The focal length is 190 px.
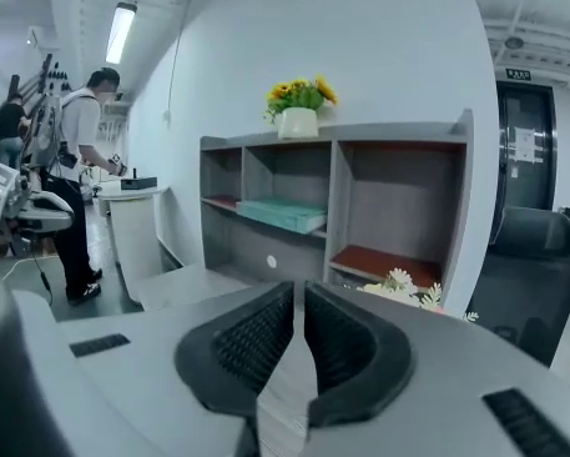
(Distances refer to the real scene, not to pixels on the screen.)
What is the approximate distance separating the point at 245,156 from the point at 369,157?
361 millimetres

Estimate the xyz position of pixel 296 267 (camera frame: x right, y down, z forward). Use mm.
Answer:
(39, 141, 679)

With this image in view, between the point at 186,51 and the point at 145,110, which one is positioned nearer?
the point at 186,51

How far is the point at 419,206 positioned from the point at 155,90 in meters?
2.532

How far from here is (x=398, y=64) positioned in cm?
29.8

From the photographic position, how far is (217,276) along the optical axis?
2.789 feet

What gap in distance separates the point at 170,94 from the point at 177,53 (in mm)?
378

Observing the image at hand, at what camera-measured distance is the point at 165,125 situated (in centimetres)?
134.3

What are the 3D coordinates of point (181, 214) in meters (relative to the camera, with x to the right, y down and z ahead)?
(-0.766, -0.087, 1.317)

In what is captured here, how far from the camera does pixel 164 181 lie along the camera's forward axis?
4.908 feet

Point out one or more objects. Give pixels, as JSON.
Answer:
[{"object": "flowers", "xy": [408, 285]}]

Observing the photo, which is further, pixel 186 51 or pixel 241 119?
pixel 186 51

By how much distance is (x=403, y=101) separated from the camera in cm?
32.4

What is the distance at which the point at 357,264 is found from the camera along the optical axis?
405 mm

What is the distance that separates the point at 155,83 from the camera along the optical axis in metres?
1.517

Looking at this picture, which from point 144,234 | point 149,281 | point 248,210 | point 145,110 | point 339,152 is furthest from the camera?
point 145,110

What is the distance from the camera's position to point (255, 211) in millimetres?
501

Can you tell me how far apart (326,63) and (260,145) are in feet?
1.052
